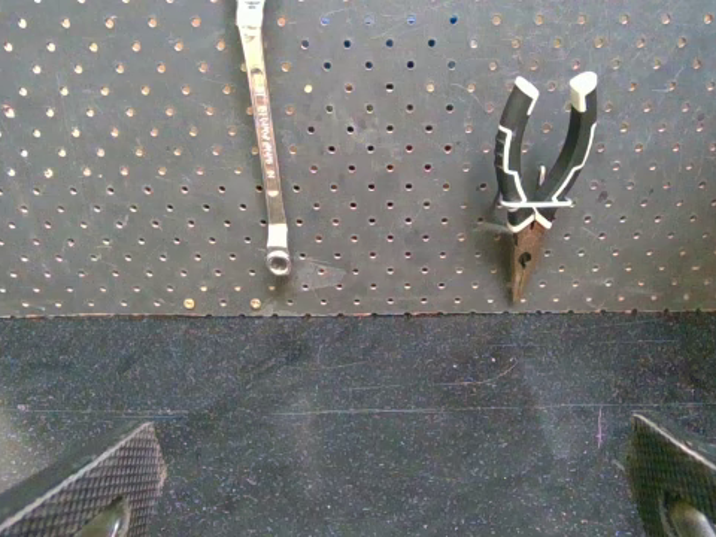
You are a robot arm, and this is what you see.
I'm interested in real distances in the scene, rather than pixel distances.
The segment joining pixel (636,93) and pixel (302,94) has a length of 214 mm.
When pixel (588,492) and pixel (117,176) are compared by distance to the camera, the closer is pixel (588,492).
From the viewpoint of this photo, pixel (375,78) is 303 mm away.
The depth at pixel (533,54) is 294 mm.
